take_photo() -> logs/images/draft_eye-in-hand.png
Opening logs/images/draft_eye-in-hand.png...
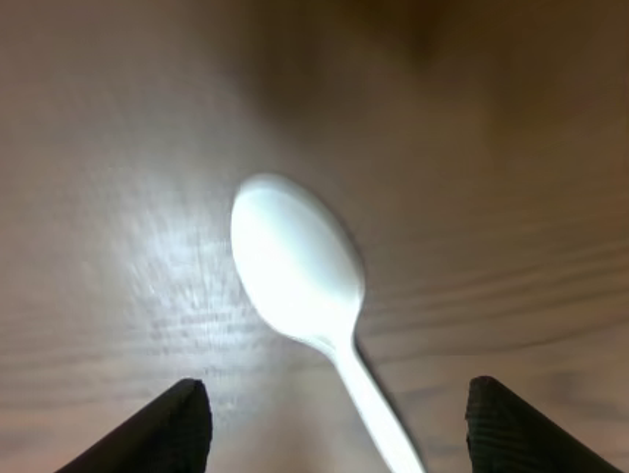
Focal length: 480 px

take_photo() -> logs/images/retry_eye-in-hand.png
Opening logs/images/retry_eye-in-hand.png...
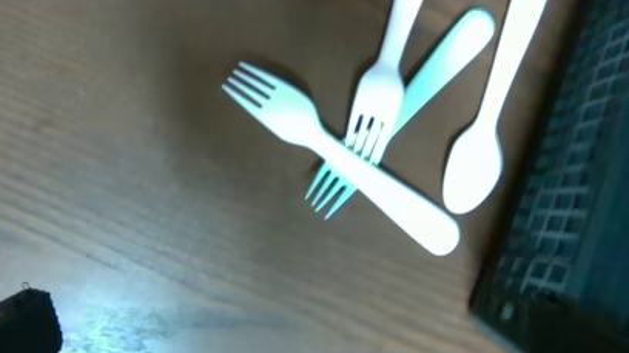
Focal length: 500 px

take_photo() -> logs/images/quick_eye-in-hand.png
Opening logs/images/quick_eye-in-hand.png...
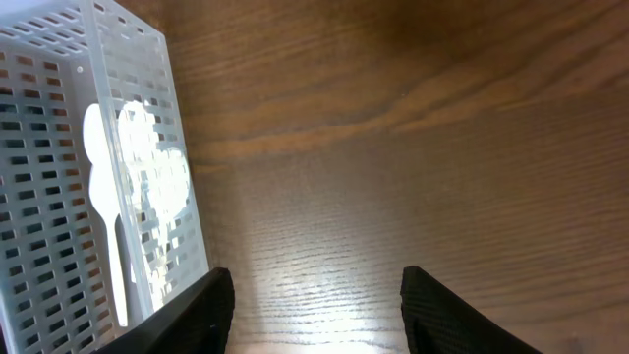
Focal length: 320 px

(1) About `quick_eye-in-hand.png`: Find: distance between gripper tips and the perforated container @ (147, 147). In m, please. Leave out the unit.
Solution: 0.197
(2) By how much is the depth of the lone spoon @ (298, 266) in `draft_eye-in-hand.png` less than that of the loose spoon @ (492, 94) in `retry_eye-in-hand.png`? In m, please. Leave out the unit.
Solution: 0.143
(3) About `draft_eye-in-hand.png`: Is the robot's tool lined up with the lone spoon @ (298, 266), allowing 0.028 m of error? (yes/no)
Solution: yes
